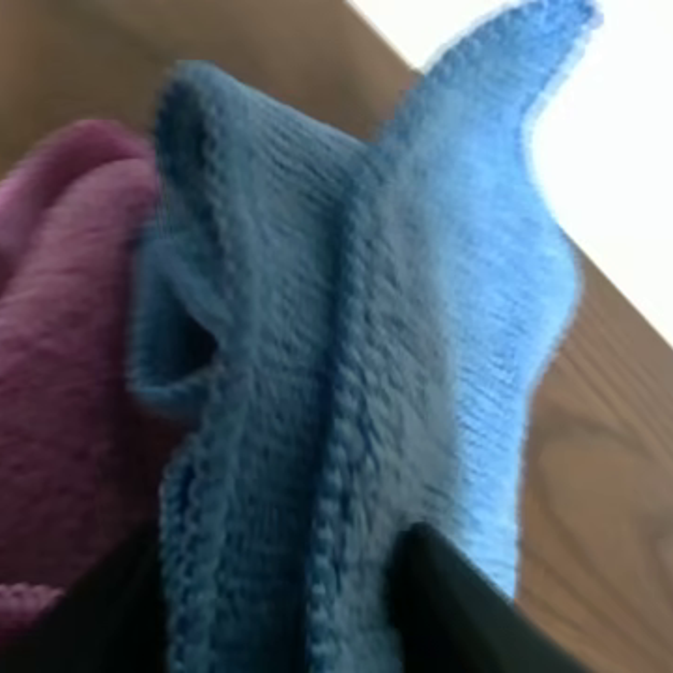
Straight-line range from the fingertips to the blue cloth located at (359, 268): 4.6 centimeters.
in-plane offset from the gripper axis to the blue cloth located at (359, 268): Right: 1.2 centimeters and up: 4.4 centimeters.
